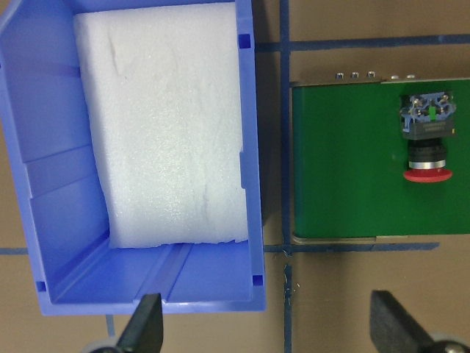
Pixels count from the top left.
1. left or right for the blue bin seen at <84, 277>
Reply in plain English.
To reach the blue bin seen at <84, 277>, the hand has to go left.
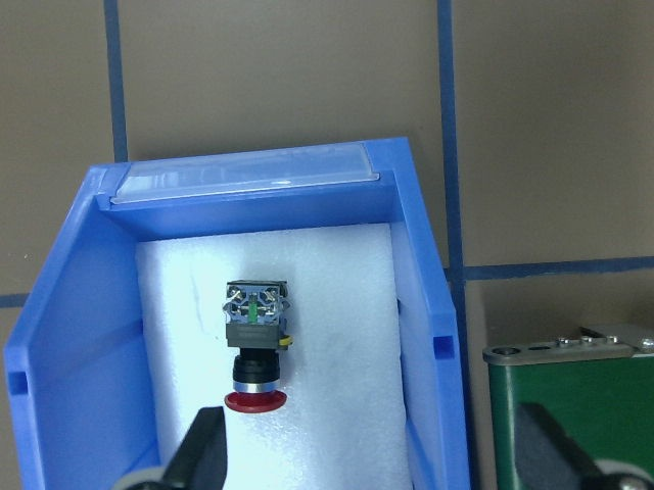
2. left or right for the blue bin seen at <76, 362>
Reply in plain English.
To reach the blue bin seen at <76, 362>, the hand has to go left.
